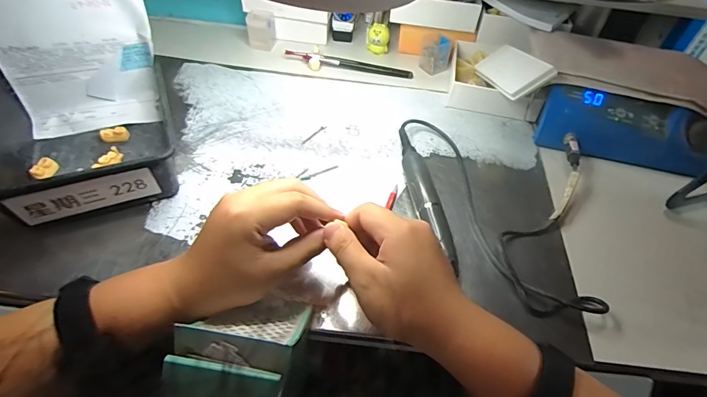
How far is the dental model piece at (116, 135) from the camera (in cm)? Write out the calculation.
Opposite edges: (98, 137), (129, 133)
Physical span: about 3.6 cm
Apparent span = sqrt((129 - 98)^2 + (137 - 133)^2) = 31 px
Focal length: about 400 px
Depth = focal length * physical span / apparent span = 400 * 3.6 / 31 = 46.5 cm
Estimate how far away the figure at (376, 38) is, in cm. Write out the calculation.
Opposite edges: (377, 22), (377, 55)
Physical span: about 5.2 cm
Apparent span = 55 - 22 = 33 px
Depth = focal length * physical span / apparent span = 400 * 5.2 / 33 = 63.0 cm
